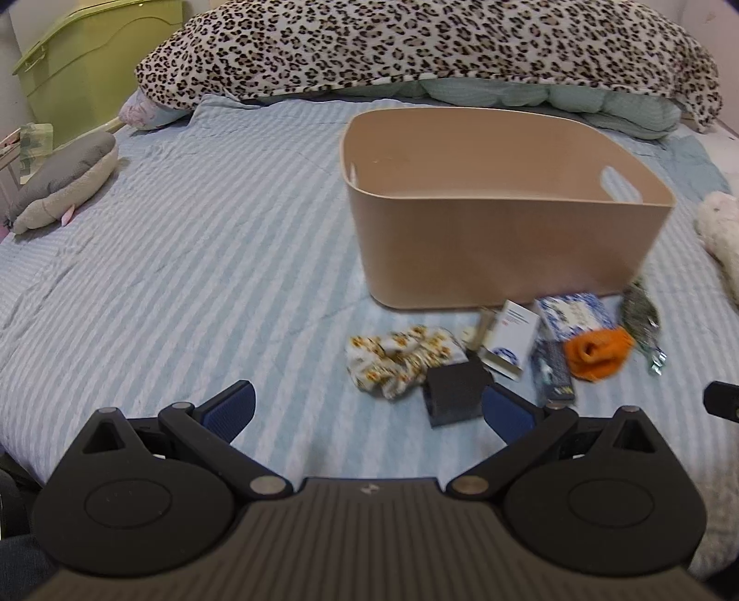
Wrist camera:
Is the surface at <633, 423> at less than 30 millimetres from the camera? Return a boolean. false
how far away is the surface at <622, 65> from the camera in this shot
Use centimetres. about 46.0 centimetres
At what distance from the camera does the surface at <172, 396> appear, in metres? about 0.241 metres
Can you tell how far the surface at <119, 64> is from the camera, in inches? about 28.1 inches
